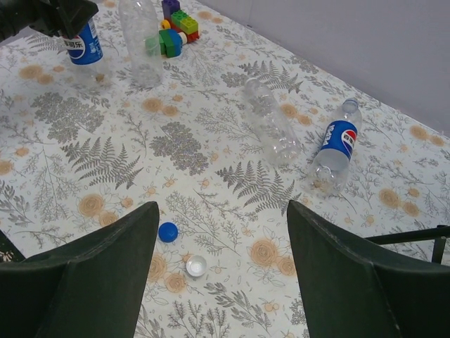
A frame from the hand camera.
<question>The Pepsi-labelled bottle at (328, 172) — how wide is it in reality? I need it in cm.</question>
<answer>5.2</answer>
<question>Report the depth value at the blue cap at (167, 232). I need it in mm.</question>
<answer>428</answer>
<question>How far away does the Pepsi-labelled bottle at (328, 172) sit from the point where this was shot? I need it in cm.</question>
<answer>49.7</answer>
